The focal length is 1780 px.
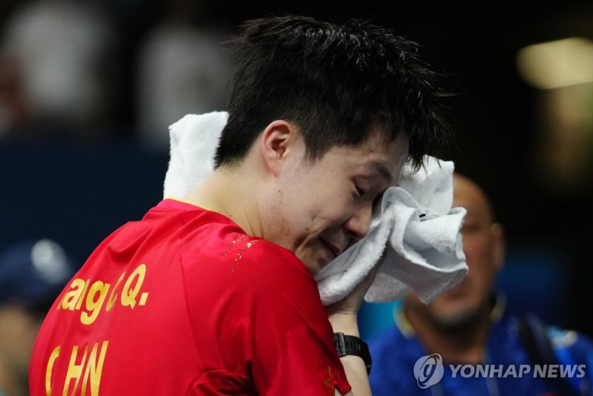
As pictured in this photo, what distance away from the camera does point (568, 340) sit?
4102 millimetres

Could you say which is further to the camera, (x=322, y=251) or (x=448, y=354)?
(x=448, y=354)

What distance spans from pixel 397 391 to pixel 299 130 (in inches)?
51.2

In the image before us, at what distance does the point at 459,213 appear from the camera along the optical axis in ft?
11.0

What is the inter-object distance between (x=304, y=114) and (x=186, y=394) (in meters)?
0.65

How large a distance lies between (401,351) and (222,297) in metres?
1.70

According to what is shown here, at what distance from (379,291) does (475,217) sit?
65cm

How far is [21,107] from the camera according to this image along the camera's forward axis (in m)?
7.46

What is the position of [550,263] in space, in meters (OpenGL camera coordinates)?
(0.68, -0.18, -4.78)

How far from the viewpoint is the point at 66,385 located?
109 inches

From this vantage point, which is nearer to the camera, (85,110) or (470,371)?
(470,371)

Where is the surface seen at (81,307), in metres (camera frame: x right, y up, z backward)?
(-0.35, -0.18, -2.88)

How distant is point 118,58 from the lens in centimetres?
752

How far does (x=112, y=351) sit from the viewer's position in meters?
2.64

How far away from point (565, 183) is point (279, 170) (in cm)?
266

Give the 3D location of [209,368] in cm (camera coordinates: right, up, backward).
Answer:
(-12, -24, -249)

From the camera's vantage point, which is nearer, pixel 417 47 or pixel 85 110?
pixel 417 47

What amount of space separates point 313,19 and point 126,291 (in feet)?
2.40

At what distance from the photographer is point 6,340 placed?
19.4ft

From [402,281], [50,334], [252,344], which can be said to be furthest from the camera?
[402,281]

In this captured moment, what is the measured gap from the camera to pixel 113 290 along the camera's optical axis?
2791mm

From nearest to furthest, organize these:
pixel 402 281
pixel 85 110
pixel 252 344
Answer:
pixel 252 344 → pixel 402 281 → pixel 85 110

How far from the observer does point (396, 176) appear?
3.10m
